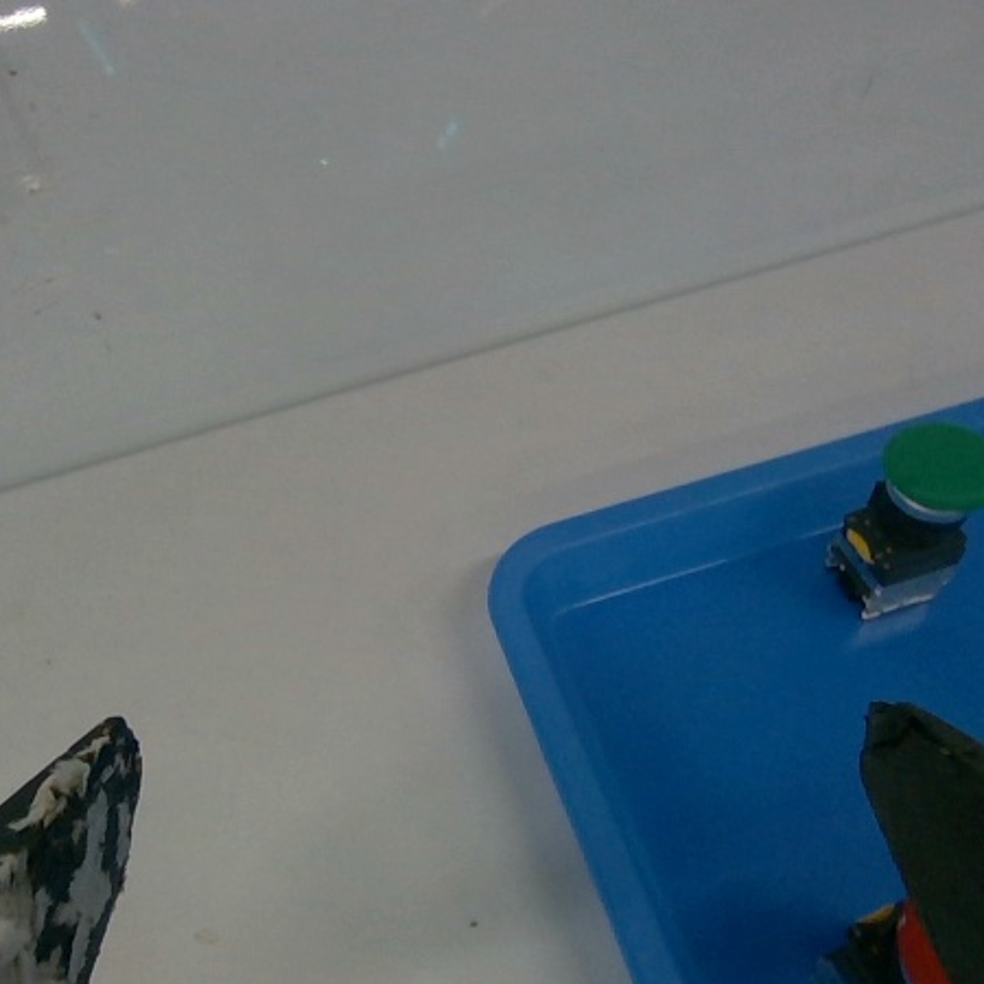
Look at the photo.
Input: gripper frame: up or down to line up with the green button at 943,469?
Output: down
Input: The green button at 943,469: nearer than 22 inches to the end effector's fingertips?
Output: yes
